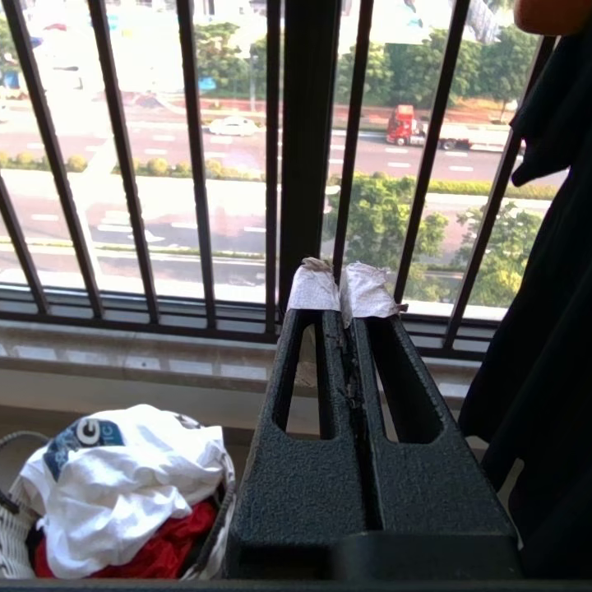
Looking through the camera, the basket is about 909 mm away.
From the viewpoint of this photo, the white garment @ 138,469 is 841 mm away.
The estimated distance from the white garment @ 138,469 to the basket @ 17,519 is 259 mm.
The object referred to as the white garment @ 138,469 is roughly 333 mm long.
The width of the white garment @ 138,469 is 222 mm.
